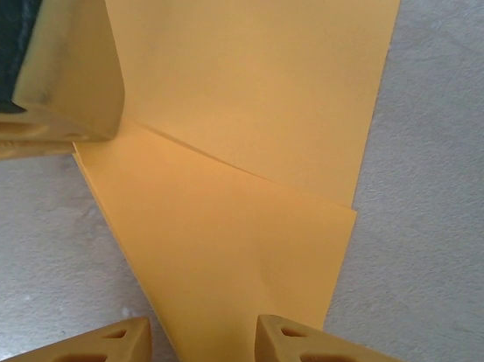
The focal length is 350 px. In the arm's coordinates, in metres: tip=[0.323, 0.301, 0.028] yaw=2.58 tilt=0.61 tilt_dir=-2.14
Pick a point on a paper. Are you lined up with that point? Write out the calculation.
Paper: at (267, 85)
Where the gripper would land if lowered vertically: (204, 322)
Error right in the picture: about 0.020 m
Error up in the picture: about 0.077 m
Picture right, in the arm's axes = (cos(yaw), sin(yaw)) = (cos(2.58), sin(2.58)) = (-0.846, 0.533)
Picture up, in the arm's axes = (-sin(yaw), cos(yaw)) = (-0.533, -0.846)
Move = error right * picture right + error up * picture up = 0.020 * (-0.846, 0.533) + 0.077 * (-0.533, -0.846) = (-0.058, -0.054) m
Target = tip + move = (0.323, 0.301) + (-0.058, -0.054) = (0.265, 0.247) m
Length of the move = sqrt((-0.058)^2 + (-0.054)^2) = 0.079 m
Lined up (within 0.02 m)? 0.079 >= 0.02, so no
